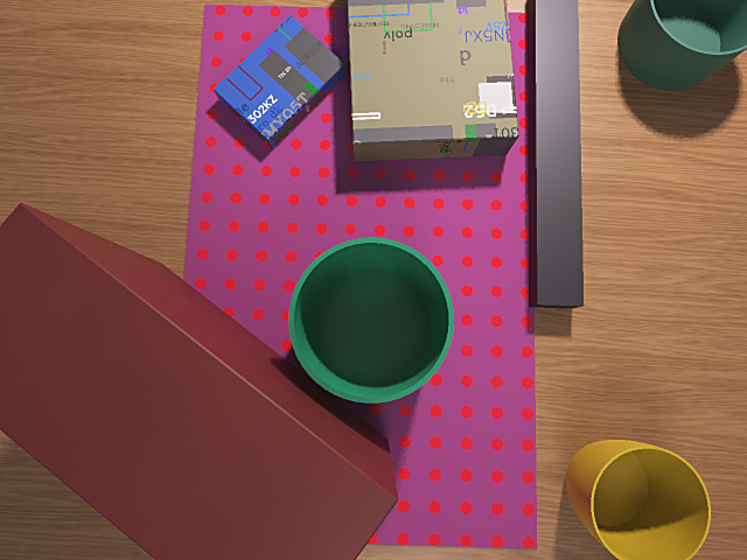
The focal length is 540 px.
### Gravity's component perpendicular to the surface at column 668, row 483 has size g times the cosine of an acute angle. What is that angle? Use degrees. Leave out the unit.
83

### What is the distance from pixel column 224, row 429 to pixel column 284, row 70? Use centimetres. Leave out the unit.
29.5

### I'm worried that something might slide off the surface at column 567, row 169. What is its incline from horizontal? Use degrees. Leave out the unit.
0

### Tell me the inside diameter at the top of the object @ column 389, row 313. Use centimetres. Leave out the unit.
9.2

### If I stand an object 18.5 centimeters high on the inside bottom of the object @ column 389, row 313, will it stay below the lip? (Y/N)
N.

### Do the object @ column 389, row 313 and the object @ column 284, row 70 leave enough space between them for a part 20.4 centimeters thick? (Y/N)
N.

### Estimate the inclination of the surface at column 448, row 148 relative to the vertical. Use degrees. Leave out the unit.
0

